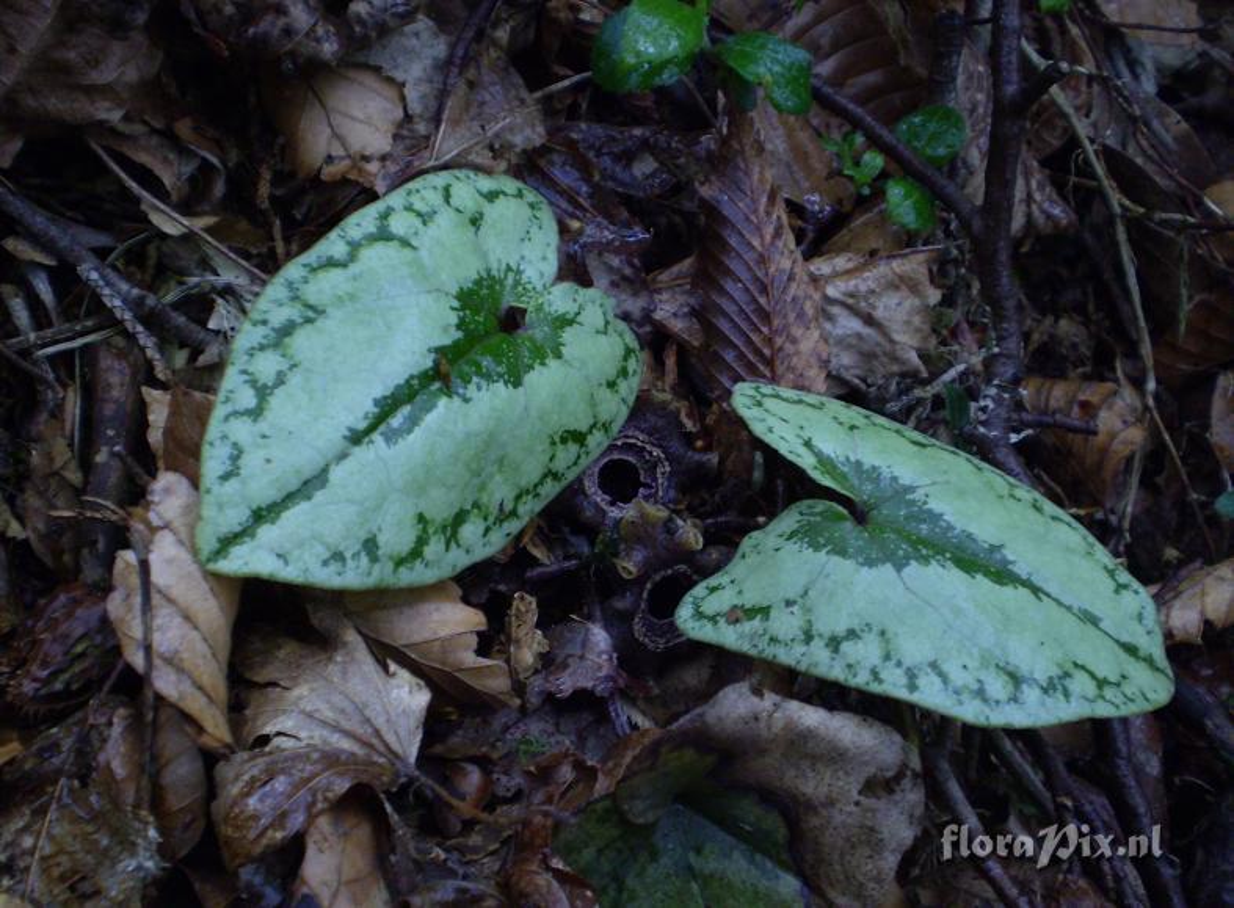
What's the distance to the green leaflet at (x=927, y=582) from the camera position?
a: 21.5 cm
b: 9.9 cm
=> a
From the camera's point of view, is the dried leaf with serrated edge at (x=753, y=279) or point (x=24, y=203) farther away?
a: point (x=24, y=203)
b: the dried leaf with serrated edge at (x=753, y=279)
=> b
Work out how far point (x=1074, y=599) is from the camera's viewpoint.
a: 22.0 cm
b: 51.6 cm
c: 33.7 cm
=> a
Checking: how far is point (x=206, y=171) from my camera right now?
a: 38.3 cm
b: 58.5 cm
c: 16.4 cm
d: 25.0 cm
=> d
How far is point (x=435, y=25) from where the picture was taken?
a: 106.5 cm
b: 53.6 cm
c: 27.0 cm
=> c
